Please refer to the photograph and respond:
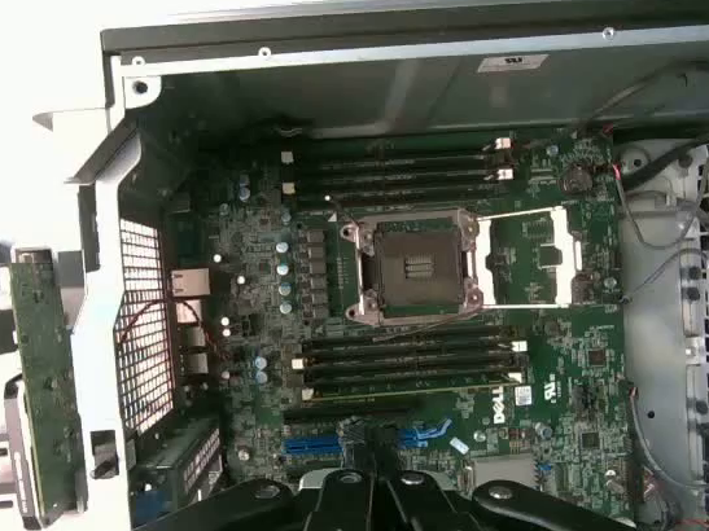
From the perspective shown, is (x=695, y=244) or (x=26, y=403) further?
(x=695, y=244)

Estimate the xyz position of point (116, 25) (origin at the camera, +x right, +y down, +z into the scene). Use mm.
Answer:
(-93, -94, 199)

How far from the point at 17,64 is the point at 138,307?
232 mm

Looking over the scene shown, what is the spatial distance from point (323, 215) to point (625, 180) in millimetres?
221

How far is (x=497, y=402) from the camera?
35.5 centimetres

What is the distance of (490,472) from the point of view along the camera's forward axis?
35.0cm

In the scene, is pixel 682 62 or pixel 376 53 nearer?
pixel 376 53

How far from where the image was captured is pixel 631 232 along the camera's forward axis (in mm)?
370

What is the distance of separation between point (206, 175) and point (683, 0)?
275 millimetres

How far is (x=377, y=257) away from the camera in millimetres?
350

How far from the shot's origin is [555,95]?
0.302 m

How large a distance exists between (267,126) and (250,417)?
19.5cm

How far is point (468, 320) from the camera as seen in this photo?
35.4 centimetres

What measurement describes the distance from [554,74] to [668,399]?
0.259 meters

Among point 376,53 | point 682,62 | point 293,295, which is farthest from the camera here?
point 293,295

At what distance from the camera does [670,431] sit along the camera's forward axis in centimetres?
37.4

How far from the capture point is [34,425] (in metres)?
0.279

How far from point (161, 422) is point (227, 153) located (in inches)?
7.09

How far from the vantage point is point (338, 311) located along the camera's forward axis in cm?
35.1

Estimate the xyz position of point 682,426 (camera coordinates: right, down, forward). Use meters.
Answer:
(0.243, 0.120, 0.375)

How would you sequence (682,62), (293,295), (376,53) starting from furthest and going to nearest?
(293,295)
(682,62)
(376,53)

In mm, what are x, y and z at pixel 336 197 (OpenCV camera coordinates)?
(-13, -46, 352)

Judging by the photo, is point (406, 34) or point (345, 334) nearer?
point (406, 34)
